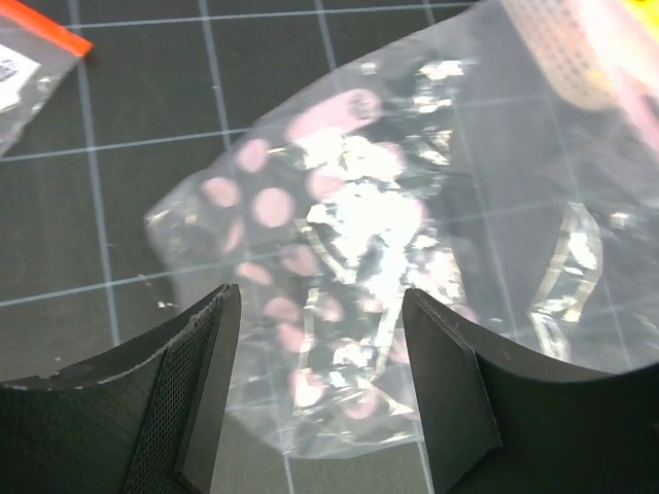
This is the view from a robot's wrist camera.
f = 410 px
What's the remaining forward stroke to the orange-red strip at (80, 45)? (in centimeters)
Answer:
24.6 centimeters along the approach axis.
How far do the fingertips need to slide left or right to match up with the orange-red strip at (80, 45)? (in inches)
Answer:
It's 7.6 inches left.
